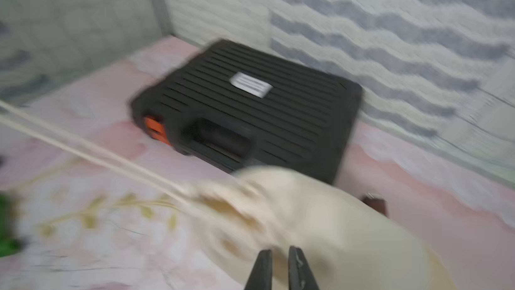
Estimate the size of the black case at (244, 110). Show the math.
Real size ≈ 34.6 cm
Endpoints: (158, 82), (345, 144)
Apparent size = √((345 − 158)² + (144 − 82)²) = 197 px
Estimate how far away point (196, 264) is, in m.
0.282
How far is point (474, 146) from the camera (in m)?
0.411
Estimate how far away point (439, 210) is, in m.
0.349
